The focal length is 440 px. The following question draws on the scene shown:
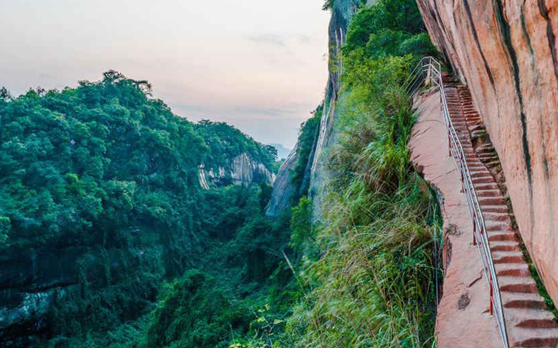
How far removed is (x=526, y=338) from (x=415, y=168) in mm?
3749

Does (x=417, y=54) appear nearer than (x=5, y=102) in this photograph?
Yes

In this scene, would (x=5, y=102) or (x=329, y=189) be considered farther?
(x=5, y=102)

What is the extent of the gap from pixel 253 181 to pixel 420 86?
46.1 m

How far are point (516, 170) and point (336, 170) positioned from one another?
5.21 metres

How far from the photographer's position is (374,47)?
39.9ft

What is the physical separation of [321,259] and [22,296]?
72.8ft

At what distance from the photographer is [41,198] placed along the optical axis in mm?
24814

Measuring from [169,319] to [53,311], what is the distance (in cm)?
841

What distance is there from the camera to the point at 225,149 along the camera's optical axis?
165 ft

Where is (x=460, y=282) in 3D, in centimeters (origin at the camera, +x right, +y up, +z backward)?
(187, -107, -472)

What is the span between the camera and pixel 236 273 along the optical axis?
29.0 metres

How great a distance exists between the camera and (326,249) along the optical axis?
782cm

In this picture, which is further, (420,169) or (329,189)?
(329,189)

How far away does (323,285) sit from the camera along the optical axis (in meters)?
6.43

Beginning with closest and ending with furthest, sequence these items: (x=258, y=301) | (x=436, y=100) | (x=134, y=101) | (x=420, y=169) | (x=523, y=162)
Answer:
(x=523, y=162) → (x=420, y=169) → (x=436, y=100) → (x=258, y=301) → (x=134, y=101)

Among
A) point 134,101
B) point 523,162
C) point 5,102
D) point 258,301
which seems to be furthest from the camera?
point 134,101

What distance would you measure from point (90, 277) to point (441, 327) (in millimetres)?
25582

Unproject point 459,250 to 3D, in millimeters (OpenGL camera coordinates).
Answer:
(2037, -807, -5093)

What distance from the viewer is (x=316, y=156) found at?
70.0ft

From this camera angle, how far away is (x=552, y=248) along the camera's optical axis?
3711 millimetres

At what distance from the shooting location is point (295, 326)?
22.6 ft

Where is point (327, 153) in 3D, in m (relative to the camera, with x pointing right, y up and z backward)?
(1.53, 0.74, -13.70)
